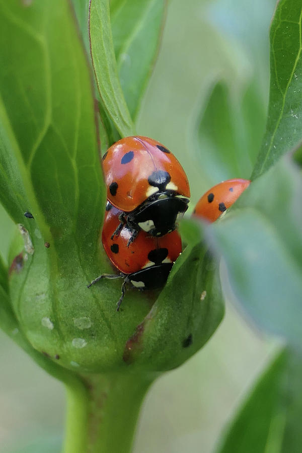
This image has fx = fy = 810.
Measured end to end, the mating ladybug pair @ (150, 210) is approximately 1.3 cm.
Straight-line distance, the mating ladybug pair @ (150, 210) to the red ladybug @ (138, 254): 0.6 cm.
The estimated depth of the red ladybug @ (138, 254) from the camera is 6.3 cm.
